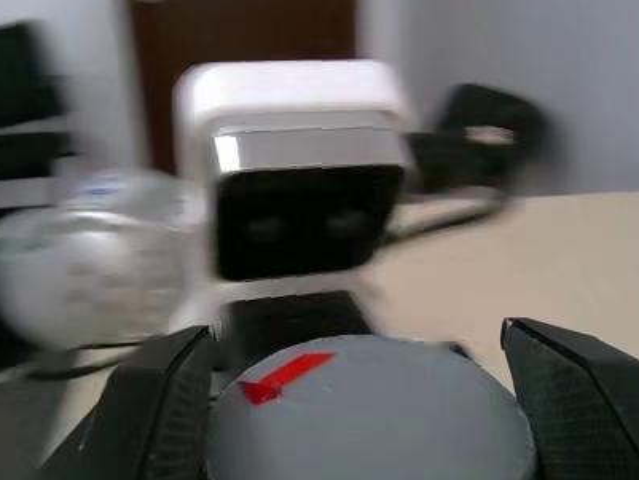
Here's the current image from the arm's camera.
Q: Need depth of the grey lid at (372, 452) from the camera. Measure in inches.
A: 3.2 in
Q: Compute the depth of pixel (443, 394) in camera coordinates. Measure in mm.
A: 92 mm
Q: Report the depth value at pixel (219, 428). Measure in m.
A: 0.088 m
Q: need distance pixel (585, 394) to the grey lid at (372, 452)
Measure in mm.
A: 28 mm
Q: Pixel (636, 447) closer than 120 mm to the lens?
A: yes
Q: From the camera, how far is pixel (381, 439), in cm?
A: 8.4 cm
